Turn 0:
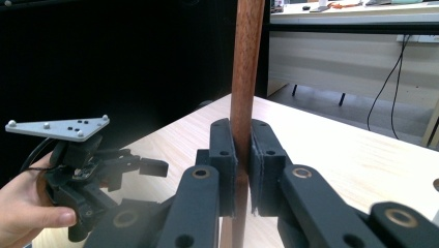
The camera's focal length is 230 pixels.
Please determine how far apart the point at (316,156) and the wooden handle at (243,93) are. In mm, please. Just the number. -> 398
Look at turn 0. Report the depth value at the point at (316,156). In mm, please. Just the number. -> 433
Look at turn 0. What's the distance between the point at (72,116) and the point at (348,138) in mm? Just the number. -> 1228
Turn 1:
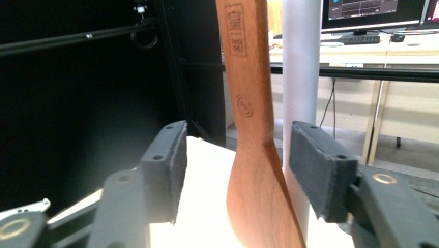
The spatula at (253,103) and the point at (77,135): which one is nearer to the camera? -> spatula at (253,103)
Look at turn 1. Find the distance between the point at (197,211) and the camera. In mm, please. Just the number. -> 494
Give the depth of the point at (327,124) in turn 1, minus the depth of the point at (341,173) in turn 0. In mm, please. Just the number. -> 1090
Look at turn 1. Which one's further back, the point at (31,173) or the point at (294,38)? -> point at (31,173)
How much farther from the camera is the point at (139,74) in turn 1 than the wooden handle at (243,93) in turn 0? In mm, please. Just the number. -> 1455
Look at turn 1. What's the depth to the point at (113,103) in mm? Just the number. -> 1418
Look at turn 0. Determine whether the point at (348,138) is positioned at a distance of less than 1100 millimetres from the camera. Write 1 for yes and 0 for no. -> 1
